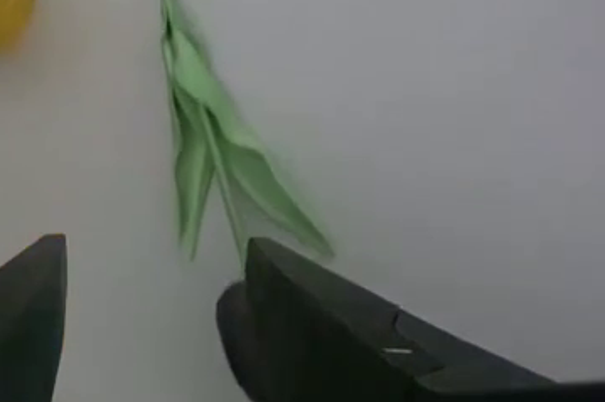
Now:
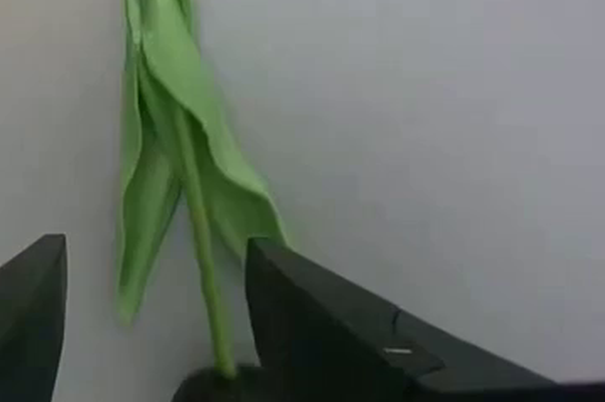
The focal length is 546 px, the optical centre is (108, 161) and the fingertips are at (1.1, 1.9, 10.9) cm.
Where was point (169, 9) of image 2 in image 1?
[187, 50]
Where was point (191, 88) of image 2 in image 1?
[206, 93]
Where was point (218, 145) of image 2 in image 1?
[226, 124]
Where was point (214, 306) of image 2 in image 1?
[242, 249]
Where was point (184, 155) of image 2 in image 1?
[209, 137]
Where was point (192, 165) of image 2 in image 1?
[214, 144]
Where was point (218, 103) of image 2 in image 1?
[228, 103]
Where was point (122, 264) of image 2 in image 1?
[179, 217]
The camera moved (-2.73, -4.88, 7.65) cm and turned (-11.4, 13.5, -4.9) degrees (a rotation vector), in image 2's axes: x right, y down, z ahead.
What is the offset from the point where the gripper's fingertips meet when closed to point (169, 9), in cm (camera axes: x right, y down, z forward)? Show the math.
Match in image 1: (187, 50)
Lens distortion: small
With the camera's turn undone = (187, 50) rotated by (11.4, -13.5, 4.9) degrees = (73, -66)
Parallax in x = 73 - 169 = -96 px
Pixels from centre = 73 - 108 = -35 px
Depth = (focal length · move right - pixels from centre · move ahead) / parallax = (546 · (-2.73) - (-35) · 7.65) / (-96) = (-1490.58 - (-267.75)) / (-96) = -1222.83 / (-96) = 12.7 cm
Right of the camera = (x - centre x) · depth / focal length = (169 - 108) · 12.7 / 546 = 1.4 cm
Down from the camera = (y - centre y) · depth / focal length = (9 - 161) · 12.7 / 546 = -3.5 cm
Offset = (right, down, depth) - fingertips = (1.4, -3.5, 12.7) - (1.1, 1.9, 10.9) = (0.3, -5.4, 1.8) cm
Would the fingertips close on that exact spot? no
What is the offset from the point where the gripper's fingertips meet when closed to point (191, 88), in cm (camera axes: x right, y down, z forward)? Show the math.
Match in image 1: (206, 93)
Lens distortion: small
With the camera's turn undone = (206, 93) rotated by (11.4, -13.5, 4.9) degrees = (88, -17)
Parallax in y = -17 - 88 = -105 px
Pixels from centre = -17 - 161 = -178 px
Depth = (focal length · move down - pixels from centre · move ahead) / parallax = (546 · (-4.88) - (-178) · 7.65) / (-105) = (-2664.48 - (-1361.7)) / (-105) = -1302.78 / (-105) = 12.4 cm
Right of the camera = (x - centre x) · depth / focal length = (191 - 108) · 12.4 / 546 = 1.9 cm
Down from the camera = (y - centre y) · depth / focal length = (88 - 161) · 12.4 / 546 = -1.7 cm
Offset = (right, down, depth) - fingertips = (1.9, -1.7, 12.4) - (1.1, 1.9, 10.9) = (0.8, -3.6, 1.5) cm
Would the fingertips close on that exact spot? no
